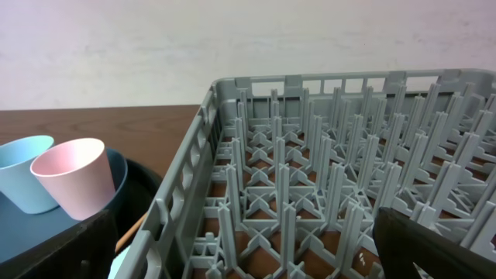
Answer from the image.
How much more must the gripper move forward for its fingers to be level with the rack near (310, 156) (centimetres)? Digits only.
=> 26.7
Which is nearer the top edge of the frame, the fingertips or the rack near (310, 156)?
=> The rack near (310, 156)
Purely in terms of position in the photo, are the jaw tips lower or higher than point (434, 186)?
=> Lower
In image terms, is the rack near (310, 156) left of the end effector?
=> No
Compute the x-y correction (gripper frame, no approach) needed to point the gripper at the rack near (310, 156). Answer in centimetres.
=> right: 9.7, down: 11.3
